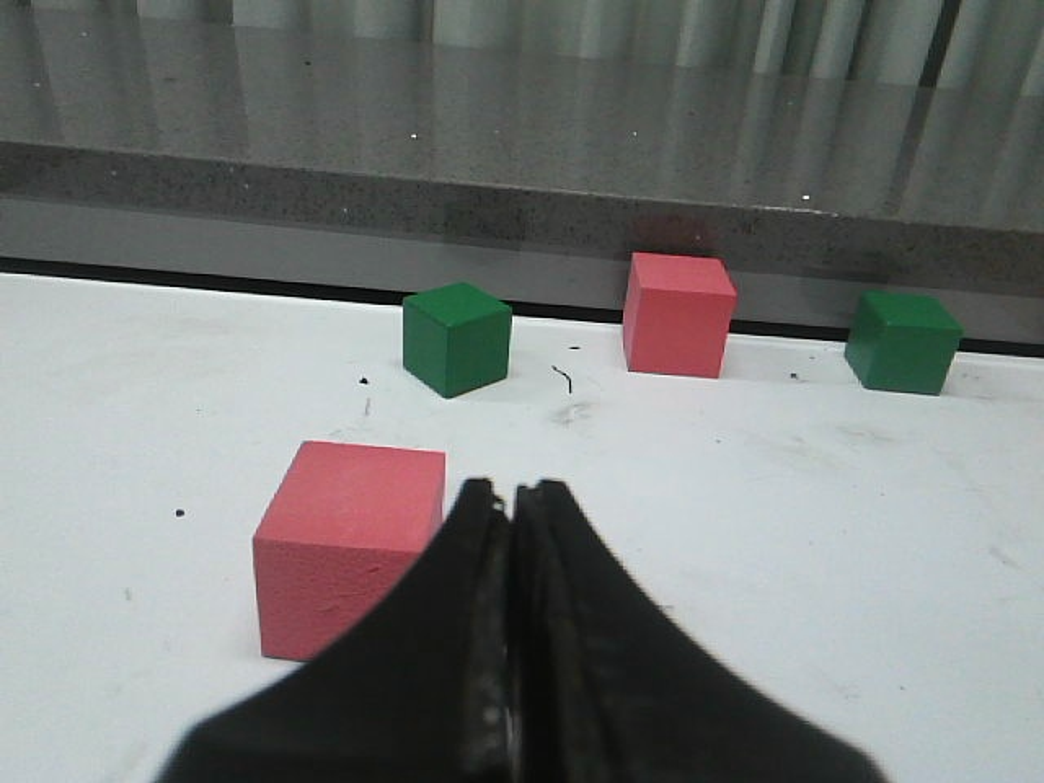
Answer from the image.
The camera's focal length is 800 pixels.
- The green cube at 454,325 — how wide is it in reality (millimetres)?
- My estimate is 65mm.
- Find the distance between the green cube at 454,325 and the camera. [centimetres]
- 45.5cm from the camera.
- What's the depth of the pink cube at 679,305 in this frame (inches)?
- About 19.6in.
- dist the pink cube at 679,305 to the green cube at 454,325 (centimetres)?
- roughly 14.3cm
